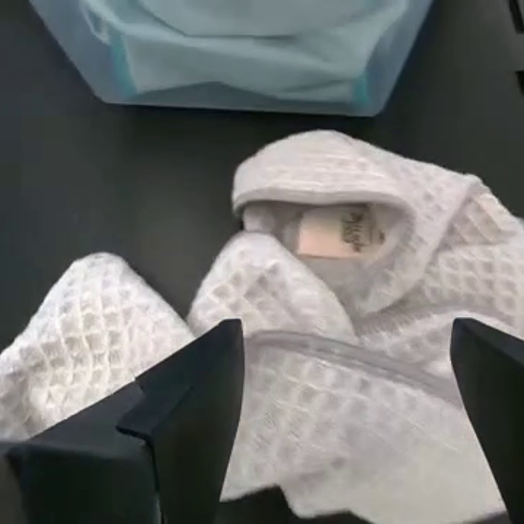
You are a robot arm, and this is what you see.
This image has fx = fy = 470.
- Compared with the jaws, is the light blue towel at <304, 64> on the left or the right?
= left
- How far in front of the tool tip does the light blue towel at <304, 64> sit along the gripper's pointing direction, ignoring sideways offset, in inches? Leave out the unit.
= 4.4
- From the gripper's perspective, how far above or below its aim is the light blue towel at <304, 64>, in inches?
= 2.6 up
